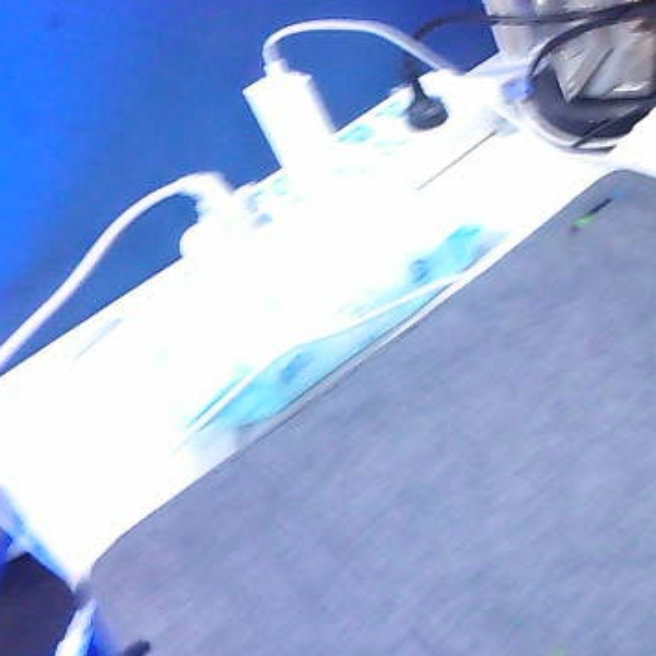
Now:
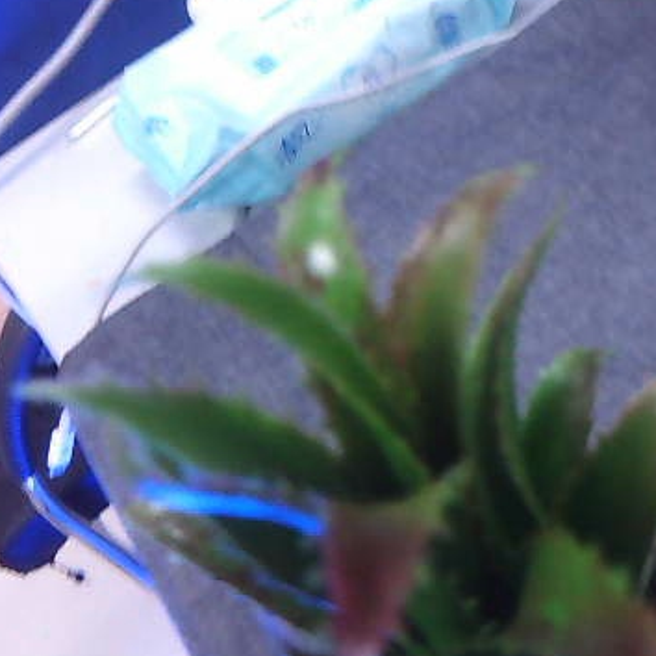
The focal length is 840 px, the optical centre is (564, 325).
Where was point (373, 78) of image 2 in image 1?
[357, 313]
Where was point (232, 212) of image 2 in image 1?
[232, 430]
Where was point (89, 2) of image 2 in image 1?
[92, 242]
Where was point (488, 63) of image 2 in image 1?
[455, 301]
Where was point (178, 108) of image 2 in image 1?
[188, 343]
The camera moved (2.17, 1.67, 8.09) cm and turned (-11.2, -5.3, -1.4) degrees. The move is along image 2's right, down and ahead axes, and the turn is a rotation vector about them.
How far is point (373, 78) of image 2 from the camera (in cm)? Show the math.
In image 1: (357, 313)
Lens distortion: small
With the camera's turn undone = (357, 313) rotated by (11.2, 5.3, 1.4) degrees = (437, 144)
Parallax in y = 144 - 78 = 66 px
Pixels from centre = 144 - 325 = -181 px
Depth = (focal length * move down - pixels from centre * move ahead) / parallax = (840 * 1.67 - (-181) * 8.09) / 66 = (1402.8 - (-1464.29)) / 66 = 2867.09 / 66 = 43.4 cm
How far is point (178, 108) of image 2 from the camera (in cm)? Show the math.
In image 1: (188, 343)
Lens distortion: small
With the camera's turn undone = (188, 343) rotated by (11.2, 5.3, 1.4) degrees = (275, 171)
Parallax in x = 275 - 178 = 97 px
Pixels from centre = 275 - 564 = -289 px
Depth = (focal length * move right - pixels from centre * move ahead) / parallax = (840 * 2.17 - (-289) * 8.09) / 97 = (1822.8 - (-2338.01)) / 97 = 4160.81 / 97 = 42.9 cm
